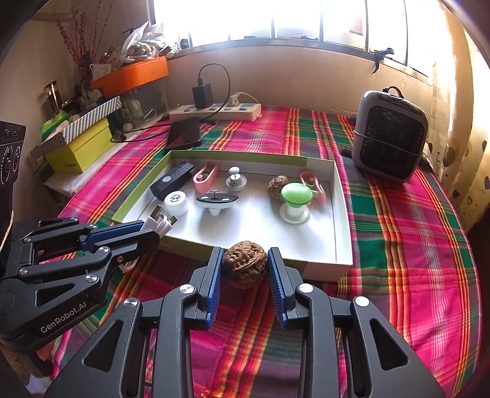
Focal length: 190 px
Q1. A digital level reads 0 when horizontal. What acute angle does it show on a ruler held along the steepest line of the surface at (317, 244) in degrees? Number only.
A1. 2

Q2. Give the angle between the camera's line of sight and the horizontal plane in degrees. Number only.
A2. 44

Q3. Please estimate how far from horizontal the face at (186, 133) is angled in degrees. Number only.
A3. 1

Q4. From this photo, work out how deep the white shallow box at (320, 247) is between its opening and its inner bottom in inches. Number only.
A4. 1.4

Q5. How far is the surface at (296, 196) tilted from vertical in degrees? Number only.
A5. 85

